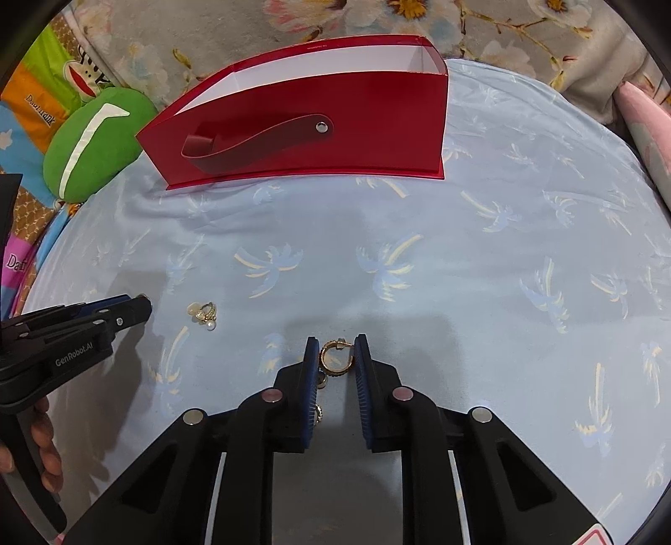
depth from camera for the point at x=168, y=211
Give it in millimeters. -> 234
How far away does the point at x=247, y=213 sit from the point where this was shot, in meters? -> 0.202
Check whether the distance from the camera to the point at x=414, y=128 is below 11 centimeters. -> No
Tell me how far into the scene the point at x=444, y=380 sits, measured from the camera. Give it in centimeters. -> 11.1
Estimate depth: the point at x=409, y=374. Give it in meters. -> 0.116
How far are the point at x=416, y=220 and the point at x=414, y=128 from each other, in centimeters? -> 7.3
